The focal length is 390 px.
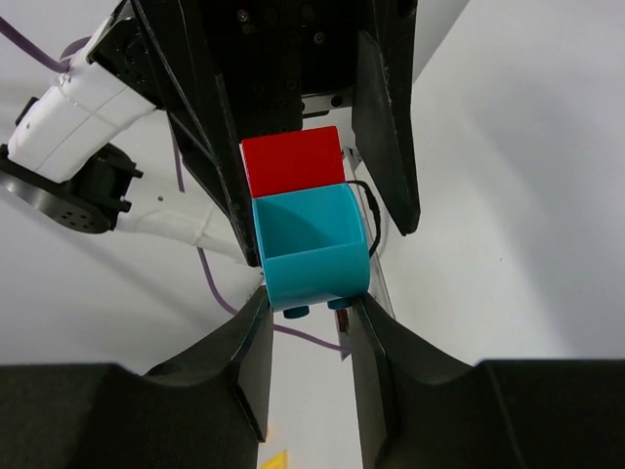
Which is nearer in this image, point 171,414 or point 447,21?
point 171,414

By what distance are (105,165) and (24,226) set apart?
659 mm

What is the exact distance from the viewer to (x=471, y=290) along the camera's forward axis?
0.408 m

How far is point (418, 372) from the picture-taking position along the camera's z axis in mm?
68

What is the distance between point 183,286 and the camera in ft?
3.574

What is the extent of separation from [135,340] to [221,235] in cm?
93.2

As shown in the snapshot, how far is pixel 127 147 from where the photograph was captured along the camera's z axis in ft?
2.619

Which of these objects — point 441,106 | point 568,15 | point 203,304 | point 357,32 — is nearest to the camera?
point 357,32

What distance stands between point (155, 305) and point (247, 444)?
114.4cm

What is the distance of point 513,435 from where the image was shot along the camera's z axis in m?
0.035

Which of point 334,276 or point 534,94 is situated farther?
point 534,94

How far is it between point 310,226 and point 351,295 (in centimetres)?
2.6

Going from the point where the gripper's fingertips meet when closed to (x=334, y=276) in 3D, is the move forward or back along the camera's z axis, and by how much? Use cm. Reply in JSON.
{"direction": "back", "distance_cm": 3.3}

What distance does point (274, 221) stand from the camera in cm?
12.1

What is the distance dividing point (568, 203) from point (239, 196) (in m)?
0.322

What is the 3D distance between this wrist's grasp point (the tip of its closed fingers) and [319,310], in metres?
0.567

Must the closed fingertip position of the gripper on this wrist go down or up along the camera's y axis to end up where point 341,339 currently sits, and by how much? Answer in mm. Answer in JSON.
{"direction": "down", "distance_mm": 137}

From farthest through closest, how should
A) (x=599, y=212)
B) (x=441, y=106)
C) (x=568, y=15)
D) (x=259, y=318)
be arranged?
1. (x=441, y=106)
2. (x=568, y=15)
3. (x=599, y=212)
4. (x=259, y=318)

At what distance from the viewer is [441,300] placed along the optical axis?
0.442 metres

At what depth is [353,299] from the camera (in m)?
0.130

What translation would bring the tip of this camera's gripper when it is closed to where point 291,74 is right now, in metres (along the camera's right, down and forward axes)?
(-0.010, -0.096, 0.024)

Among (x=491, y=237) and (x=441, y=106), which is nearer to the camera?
(x=491, y=237)

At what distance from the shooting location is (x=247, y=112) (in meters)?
0.181

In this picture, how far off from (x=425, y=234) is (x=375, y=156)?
1.200 ft

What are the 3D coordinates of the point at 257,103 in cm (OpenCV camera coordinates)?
(-2.9, -6.3, 17.9)

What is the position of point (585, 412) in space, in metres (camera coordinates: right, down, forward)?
(0.022, 0.014, 0.031)

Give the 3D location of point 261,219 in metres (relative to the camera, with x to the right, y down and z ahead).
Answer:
(-0.018, -0.006, 0.121)
